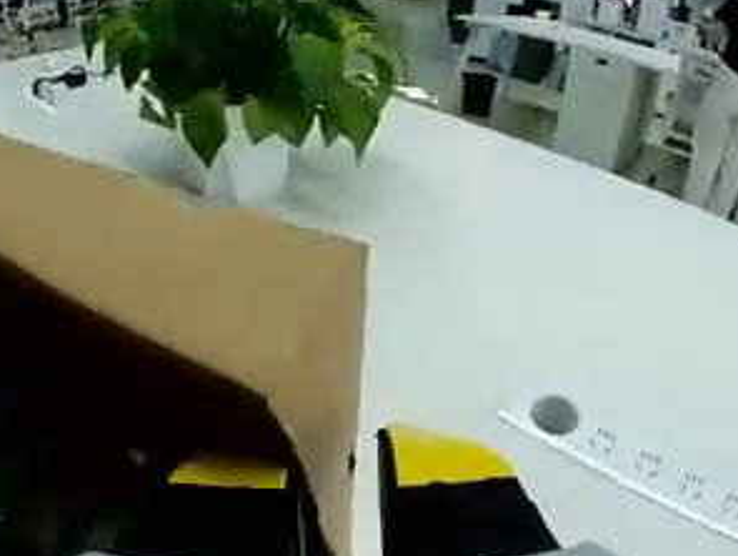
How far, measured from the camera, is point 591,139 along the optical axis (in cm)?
277.3

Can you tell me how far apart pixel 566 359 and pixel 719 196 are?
235.5 centimetres

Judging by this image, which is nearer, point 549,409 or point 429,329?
point 549,409

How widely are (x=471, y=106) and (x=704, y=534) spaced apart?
12.374ft

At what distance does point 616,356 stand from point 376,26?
42.8 cm

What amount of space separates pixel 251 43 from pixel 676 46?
16.469 ft

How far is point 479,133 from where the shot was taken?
93.8cm

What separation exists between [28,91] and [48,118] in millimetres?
268

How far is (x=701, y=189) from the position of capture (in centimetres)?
218.9

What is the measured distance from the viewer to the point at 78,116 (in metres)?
0.84

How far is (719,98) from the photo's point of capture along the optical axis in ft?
6.47

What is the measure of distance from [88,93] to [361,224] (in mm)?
761

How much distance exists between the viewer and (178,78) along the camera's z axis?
1.613ft

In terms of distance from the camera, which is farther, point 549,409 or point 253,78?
point 253,78

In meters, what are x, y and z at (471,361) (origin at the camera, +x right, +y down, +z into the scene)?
(0.086, 0.072, 0.437)

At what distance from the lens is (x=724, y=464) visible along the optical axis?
0.34 m

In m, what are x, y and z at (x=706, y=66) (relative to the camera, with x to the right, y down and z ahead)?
(1.717, -0.978, 2.092)

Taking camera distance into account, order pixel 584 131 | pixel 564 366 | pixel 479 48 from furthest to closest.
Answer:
1. pixel 479 48
2. pixel 584 131
3. pixel 564 366

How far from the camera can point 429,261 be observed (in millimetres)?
559

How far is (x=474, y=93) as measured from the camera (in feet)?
12.11

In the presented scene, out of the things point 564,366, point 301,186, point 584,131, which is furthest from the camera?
point 584,131

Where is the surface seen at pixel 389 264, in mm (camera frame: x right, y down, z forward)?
(21, -14, 547)

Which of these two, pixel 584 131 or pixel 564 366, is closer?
pixel 564 366
